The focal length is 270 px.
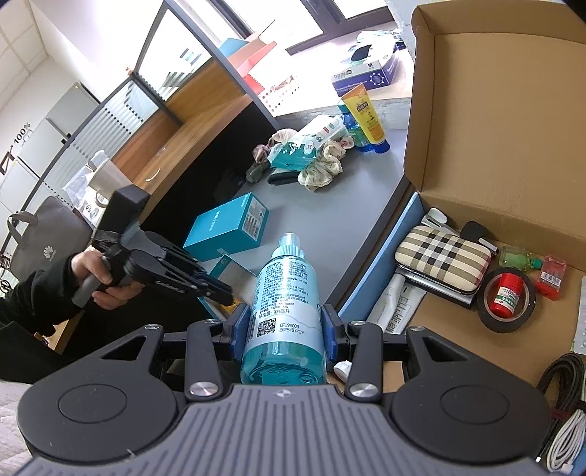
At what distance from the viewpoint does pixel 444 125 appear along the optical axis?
0.905 ft

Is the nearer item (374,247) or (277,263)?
(277,263)

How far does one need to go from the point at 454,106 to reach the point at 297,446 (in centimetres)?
36.7

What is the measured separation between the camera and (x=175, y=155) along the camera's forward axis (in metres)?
0.639

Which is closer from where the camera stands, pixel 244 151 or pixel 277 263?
pixel 277 263

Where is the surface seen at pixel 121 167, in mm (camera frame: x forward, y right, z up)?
(948, -677, 328)

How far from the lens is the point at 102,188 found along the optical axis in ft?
1.817

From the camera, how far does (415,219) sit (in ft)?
1.046

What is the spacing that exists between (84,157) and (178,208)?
0.676 m

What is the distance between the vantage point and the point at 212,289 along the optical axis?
0.339 meters

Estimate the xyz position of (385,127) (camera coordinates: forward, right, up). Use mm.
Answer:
(471, 191, 229)

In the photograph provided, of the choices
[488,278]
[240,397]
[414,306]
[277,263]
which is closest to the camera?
[240,397]

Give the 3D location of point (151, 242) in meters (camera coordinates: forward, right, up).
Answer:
(0.339, -0.181, 0.007)

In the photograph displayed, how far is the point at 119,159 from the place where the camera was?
3.067 feet

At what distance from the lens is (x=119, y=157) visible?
93.3 centimetres

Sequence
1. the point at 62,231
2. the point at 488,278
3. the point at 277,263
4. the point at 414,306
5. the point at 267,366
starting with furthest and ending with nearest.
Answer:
1. the point at 62,231
2. the point at 414,306
3. the point at 488,278
4. the point at 277,263
5. the point at 267,366

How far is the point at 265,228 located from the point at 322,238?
0.139 meters

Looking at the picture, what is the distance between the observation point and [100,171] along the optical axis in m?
0.533

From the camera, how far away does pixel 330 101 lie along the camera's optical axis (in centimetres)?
56.4

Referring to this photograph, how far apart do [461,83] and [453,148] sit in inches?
3.59

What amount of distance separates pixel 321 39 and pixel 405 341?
166.0 centimetres

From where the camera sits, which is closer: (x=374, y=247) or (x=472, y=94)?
(x=472, y=94)

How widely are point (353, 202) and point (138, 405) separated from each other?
40.1 centimetres
